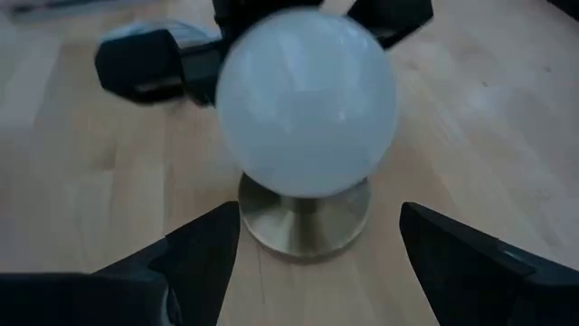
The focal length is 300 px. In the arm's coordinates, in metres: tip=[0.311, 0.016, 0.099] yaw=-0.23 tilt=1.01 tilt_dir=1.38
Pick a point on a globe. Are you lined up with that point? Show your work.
Globe: at (307, 100)
Spot straight below the gripper: (316, 287)
Gap right in the image ≈ -0.003 m
Gap up in the image ≈ 0.036 m
Image right, in the arm's axes = (cos(yaw), sin(yaw)) = (cos(-0.23), sin(-0.23)) = (0.974, -0.228)
Image up, in the arm's axes = (-sin(yaw), cos(yaw)) = (0.228, 0.974)
Move = gap right × image right + gap up × image up = -0.003 × (0.974, -0.228) + 0.036 × (0.228, 0.974) = (0.005, 0.036) m
Target = tip + move = (0.311, 0.016) + (0.005, 0.036) = (0.316, 0.052) m
Distance to move = √(0.005² + 0.036²) = 0.036 m
Lined up (within 0.02 m)? 0.036 ≥ 0.02, so no
